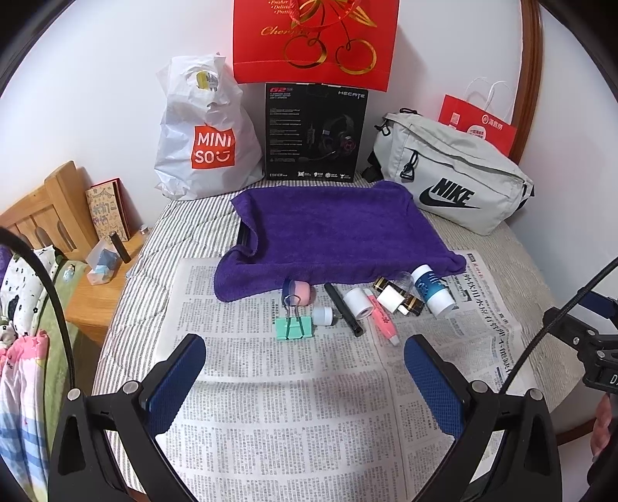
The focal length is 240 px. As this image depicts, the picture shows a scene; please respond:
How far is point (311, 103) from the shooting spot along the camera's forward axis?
396 mm

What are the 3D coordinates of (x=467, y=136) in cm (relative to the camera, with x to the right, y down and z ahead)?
(36.7, -29.7, 38.1)

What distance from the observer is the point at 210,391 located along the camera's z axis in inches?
8.50

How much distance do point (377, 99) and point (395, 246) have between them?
1.277 feet

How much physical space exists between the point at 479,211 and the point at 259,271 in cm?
47.6

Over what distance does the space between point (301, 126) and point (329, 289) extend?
13.84 inches

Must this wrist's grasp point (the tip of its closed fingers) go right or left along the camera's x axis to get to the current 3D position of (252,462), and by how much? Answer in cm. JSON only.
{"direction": "left", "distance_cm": 5.3}

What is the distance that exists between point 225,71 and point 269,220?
290mm

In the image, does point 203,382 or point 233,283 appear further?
point 233,283

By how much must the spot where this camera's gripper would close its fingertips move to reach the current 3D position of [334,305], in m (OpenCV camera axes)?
(0.039, 0.014, 0.181)

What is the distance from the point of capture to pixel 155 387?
63mm

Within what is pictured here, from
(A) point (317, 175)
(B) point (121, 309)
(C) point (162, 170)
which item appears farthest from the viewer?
(A) point (317, 175)

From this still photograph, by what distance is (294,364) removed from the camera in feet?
0.816

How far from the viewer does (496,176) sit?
365 mm

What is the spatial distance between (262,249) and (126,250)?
497 millimetres

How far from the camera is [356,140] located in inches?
18.32

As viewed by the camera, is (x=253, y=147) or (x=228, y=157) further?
(x=253, y=147)

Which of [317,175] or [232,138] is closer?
[232,138]

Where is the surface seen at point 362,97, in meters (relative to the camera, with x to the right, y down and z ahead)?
(0.117, -0.353, 0.386)

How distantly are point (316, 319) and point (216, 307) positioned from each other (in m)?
0.133

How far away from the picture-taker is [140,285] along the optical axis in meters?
0.311

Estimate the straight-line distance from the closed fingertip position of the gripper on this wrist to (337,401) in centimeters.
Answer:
13.9

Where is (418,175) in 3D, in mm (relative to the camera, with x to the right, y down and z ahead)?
(241, -198, 436)

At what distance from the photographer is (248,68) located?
12.82 inches

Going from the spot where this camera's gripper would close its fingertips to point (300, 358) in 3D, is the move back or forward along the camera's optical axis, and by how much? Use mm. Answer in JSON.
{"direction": "forward", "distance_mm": 125}

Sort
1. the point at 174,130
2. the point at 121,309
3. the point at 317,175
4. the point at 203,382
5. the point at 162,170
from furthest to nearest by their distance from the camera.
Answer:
the point at 317,175 > the point at 162,170 > the point at 174,130 > the point at 121,309 > the point at 203,382

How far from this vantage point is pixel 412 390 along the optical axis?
0.225 metres
